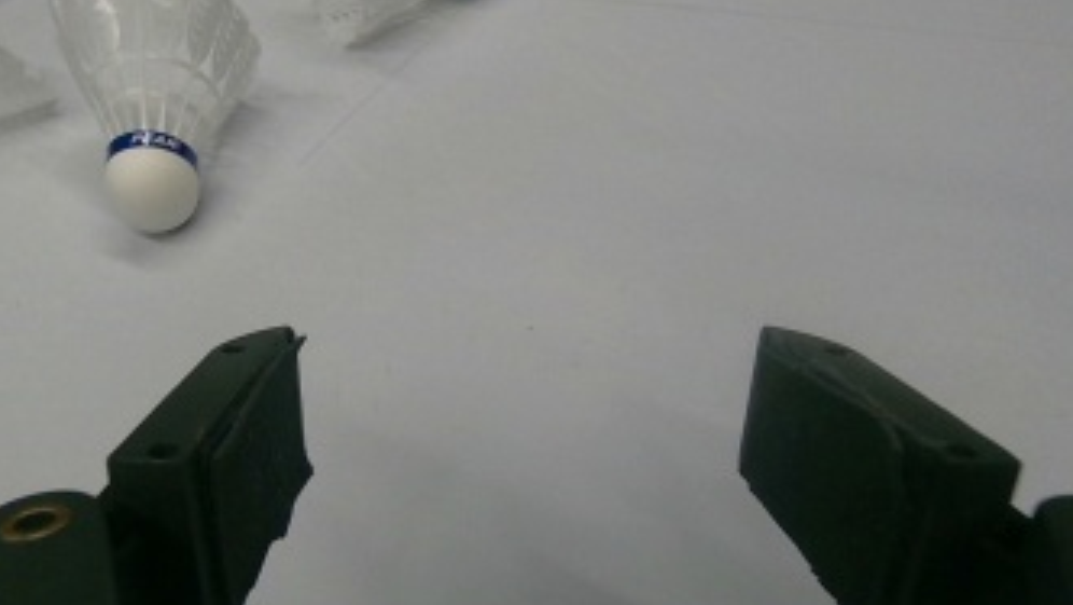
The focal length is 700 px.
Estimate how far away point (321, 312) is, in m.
0.18
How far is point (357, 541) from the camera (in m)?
0.14
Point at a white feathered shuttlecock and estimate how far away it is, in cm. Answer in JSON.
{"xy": [156, 40], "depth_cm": 20.6}
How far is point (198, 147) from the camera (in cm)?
21.5
